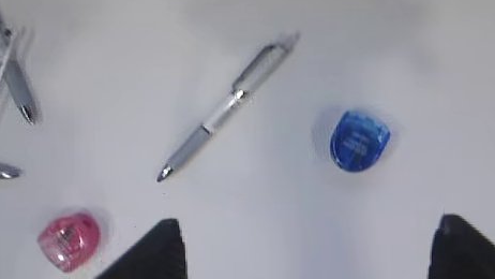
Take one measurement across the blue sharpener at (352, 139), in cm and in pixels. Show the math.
Real size ≈ 3.7 cm
Edge pixels: (334, 128), (381, 156)
Size in the image = √((381 − 334)² + (156 − 128)²) = 55 px
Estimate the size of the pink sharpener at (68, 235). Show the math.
Real size ≈ 3.9 cm
Edge pixels: (54, 221), (90, 257)
Size in the image = √((90 − 54)² + (257 − 221)²) = 51 px
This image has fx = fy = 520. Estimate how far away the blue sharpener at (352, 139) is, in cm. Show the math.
Distance from the camera = focal length × real size ÷ size in the image = 520 × 3.7 ÷ 55 = 35.0 cm
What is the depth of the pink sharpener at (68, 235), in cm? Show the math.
Distance from the camera = focal length × real size ÷ size in the image = 520 × 3.9 ÷ 51 = 39.8 cm
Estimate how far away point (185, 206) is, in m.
0.396
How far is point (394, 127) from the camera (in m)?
0.372
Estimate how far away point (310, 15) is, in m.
0.386
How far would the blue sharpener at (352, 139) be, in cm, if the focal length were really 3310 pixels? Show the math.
Distance from the camera = focal length × real size ÷ size in the image = 3310 × 3.7 ÷ 55 = 222.7 cm
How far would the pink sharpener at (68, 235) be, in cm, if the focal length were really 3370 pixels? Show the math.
Distance from the camera = focal length × real size ÷ size in the image = 3370 × 3.9 ÷ 51 = 257.7 cm
